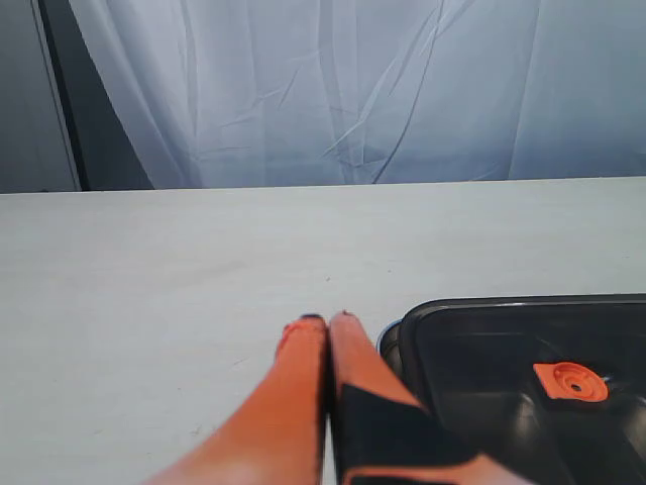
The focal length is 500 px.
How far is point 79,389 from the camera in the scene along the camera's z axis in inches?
14.35

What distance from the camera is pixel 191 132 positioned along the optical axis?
74.2 centimetres

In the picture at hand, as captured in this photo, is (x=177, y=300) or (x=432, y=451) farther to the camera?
(x=177, y=300)

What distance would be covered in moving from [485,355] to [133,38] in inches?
23.96

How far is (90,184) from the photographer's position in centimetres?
107.8

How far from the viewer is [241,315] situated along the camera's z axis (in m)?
0.439

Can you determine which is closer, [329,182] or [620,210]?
[620,210]

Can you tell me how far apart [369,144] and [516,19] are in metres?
0.266

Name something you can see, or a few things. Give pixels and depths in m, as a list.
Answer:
- curtain [353,91]: 0.735 m

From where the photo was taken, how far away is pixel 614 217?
0.621 meters

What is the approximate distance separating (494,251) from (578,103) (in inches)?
14.34

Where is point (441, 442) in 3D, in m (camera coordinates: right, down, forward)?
(0.016, 0.030, 0.068)

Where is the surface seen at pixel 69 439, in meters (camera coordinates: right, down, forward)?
(-0.165, 0.143, 0.328)

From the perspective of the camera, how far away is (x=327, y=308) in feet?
1.474

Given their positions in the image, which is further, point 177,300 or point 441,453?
point 177,300

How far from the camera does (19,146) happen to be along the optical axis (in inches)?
40.15

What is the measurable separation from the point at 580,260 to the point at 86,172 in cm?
95.0

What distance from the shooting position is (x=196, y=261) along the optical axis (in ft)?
1.697
